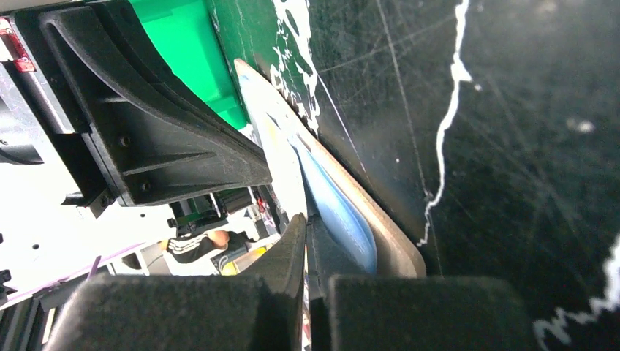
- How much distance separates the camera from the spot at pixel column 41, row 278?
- 0.388 meters
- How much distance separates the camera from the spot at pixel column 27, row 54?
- 0.125 meters
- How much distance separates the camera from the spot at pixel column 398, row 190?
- 0.074 meters
